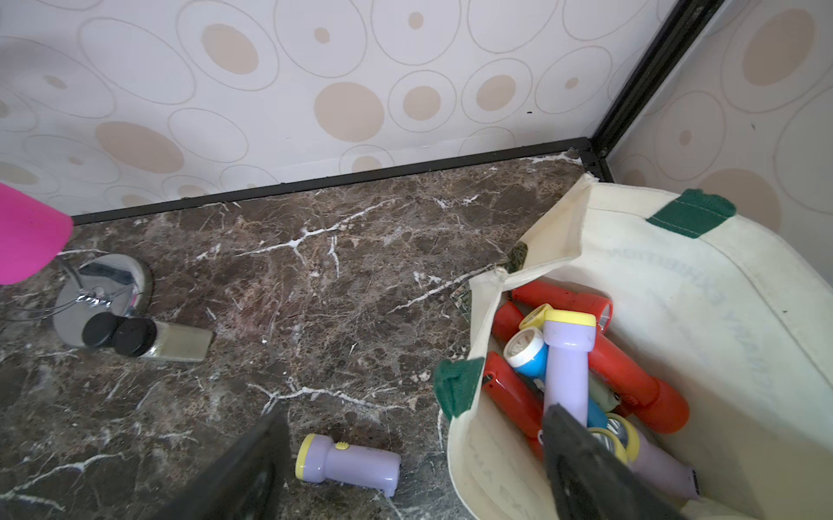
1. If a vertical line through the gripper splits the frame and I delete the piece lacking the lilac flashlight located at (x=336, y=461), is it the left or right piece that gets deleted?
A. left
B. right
B. right
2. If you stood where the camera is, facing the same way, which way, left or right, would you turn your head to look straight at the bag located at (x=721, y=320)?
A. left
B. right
B. right
